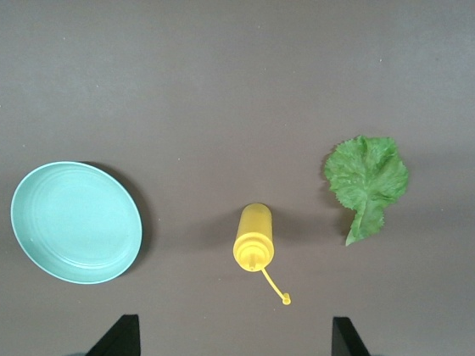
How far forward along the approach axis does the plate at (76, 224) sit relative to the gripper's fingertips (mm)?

355

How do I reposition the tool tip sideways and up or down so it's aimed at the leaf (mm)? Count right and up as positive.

(169, 67)

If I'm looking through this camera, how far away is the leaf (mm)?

480

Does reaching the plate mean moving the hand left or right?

left

